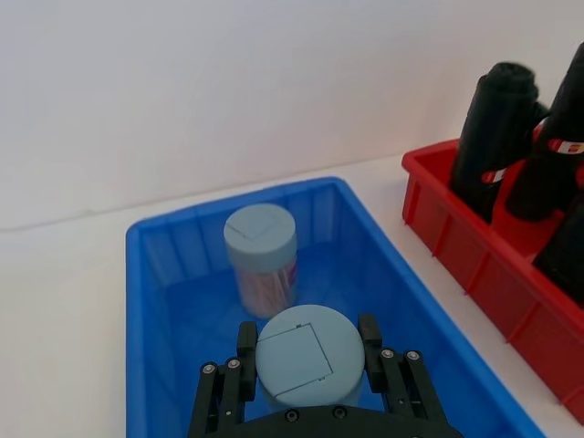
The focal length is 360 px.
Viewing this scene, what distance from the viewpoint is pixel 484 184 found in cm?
27.3

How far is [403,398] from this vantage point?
0.143 metres

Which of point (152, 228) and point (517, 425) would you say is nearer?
point (517, 425)

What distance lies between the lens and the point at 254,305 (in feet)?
0.869

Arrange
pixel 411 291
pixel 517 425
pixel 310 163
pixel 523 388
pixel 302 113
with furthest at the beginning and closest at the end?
pixel 310 163 → pixel 302 113 → pixel 523 388 → pixel 411 291 → pixel 517 425

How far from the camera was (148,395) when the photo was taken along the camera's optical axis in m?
0.175

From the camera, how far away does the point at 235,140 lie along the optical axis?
0.388 meters

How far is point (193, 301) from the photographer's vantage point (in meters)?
0.295

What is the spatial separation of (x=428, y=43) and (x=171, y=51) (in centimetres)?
26.4

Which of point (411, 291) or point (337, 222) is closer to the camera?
point (411, 291)

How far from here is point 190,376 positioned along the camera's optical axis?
24.7 centimetres

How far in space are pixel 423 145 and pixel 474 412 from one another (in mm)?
359

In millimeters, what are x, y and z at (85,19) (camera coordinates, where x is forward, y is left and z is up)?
(276, 162, 151)

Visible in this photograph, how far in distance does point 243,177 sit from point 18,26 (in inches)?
9.21

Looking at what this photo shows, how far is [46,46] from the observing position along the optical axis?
278mm

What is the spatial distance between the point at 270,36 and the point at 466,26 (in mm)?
217

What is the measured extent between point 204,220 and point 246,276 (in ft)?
0.219

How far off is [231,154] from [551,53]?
0.411 m

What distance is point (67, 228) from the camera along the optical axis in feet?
1.211

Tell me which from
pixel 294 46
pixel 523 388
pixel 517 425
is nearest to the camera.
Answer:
pixel 517 425

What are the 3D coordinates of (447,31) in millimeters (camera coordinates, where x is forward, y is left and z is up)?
(380, -164, 194)

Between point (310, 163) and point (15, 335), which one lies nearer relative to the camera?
point (15, 335)

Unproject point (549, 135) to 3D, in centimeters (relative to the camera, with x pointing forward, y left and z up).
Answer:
(30.2, -21.7, 6.6)
